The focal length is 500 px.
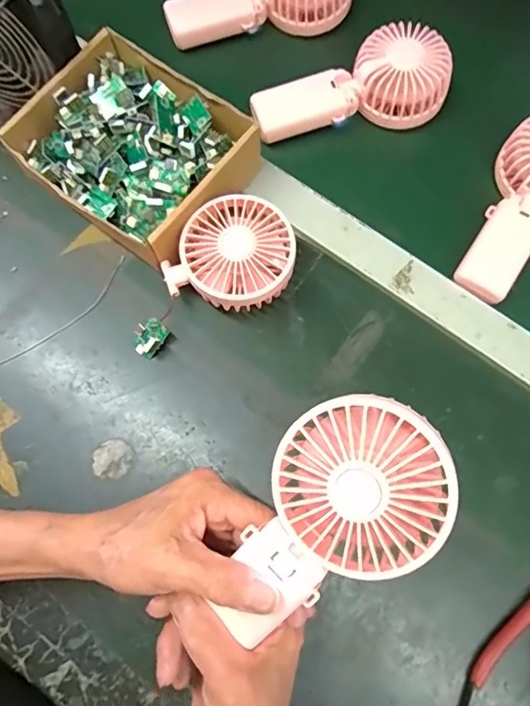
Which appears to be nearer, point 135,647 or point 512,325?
point 135,647

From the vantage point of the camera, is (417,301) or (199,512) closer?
(199,512)

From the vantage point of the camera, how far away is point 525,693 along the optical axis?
330mm

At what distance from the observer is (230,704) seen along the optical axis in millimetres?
254

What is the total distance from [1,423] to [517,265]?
43.6cm

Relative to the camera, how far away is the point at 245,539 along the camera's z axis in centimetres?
27.6

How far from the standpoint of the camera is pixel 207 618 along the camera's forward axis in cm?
27.1

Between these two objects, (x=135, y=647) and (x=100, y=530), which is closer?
(x=100, y=530)

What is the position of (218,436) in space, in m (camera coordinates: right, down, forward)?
(-0.036, 0.066, 0.387)

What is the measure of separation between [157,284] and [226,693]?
30.1 cm

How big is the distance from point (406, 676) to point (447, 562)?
0.083m

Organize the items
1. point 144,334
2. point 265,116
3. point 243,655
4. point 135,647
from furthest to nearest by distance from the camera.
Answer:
point 265,116
point 144,334
point 135,647
point 243,655

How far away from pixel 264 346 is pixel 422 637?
0.246 meters

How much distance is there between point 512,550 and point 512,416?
101mm

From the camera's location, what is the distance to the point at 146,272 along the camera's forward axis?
0.429 metres

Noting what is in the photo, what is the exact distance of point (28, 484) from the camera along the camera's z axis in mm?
376

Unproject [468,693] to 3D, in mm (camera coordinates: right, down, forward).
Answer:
(140, 235, 325)

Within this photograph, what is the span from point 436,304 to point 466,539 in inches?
7.42

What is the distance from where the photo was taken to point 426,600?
0.349 metres

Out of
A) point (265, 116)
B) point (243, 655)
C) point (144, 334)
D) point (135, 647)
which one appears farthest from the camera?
point (265, 116)

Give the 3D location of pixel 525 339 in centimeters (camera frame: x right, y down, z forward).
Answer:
(21.2, -1.1, 39.7)

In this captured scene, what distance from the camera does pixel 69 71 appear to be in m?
0.422

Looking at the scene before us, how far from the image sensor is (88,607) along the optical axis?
0.351 meters
